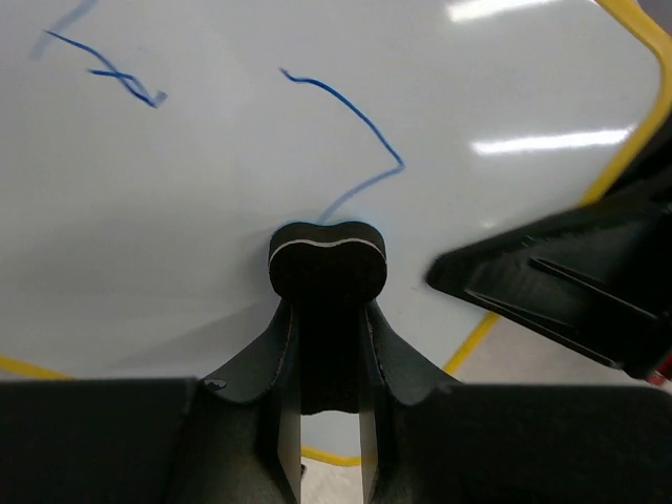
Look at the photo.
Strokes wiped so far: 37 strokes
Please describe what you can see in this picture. Your gripper is holding a black object against a shiny white surface with yellow edging and some blue marker-like lines, and another dark object reaches in from the right.
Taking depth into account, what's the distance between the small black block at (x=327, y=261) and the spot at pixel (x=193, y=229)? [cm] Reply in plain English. I'd say 4.3 centimeters.
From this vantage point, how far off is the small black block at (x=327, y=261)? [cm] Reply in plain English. It's 12.7 centimeters away.
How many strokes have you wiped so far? 37 strokes
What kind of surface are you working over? A white board with yellow edging
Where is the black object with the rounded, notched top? Between your gripper fingers
